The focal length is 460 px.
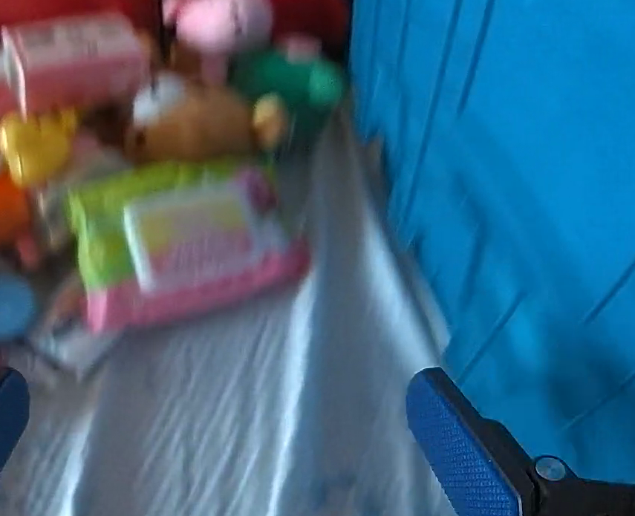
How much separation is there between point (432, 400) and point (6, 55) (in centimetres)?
40.5

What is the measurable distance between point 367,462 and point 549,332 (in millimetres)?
175

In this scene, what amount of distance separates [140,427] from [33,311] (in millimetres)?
113

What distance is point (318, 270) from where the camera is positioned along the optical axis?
372 mm

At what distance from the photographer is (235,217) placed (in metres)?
0.327

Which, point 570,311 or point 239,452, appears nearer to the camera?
point 570,311

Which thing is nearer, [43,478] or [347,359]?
[43,478]

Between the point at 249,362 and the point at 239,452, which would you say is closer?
the point at 239,452

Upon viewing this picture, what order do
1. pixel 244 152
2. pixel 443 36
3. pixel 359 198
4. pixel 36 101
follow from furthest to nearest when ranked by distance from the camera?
pixel 359 198
pixel 244 152
pixel 36 101
pixel 443 36

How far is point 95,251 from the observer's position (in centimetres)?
28.0

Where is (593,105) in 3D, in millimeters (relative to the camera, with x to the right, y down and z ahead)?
(84, -42, 112)

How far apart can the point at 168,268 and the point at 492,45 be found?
23.5cm

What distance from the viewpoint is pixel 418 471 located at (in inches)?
11.07

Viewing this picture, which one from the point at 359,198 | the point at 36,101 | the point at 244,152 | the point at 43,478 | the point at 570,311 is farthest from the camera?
the point at 359,198

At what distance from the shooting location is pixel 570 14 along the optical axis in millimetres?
112

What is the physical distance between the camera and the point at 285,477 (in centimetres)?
26.6

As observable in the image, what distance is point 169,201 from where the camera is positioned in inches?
12.02

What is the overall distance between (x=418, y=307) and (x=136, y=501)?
0.248 metres

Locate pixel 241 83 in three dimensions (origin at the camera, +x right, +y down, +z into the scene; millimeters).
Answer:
(-65, -159, 392)

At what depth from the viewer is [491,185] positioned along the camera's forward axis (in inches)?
7.18

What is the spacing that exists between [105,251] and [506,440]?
27.2cm

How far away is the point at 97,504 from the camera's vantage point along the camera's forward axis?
232 mm

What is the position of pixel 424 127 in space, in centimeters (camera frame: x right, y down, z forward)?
(6.0, -6.9, 23.9)
